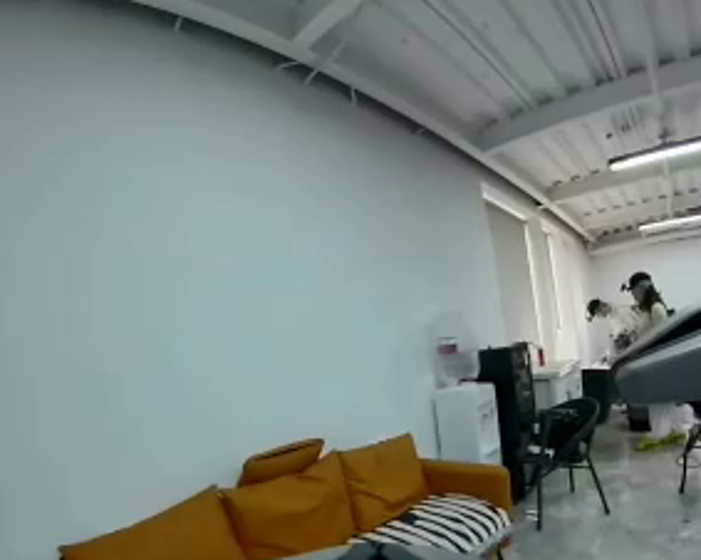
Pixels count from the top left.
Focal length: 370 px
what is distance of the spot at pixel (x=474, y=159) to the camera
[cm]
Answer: ~351.4cm
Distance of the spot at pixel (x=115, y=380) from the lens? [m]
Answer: ~1.116m
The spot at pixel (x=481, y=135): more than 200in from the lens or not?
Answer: nope
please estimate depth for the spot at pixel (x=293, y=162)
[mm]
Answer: ~1915mm
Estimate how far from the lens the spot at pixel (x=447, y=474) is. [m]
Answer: ~1.586m
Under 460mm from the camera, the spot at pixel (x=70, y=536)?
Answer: nope
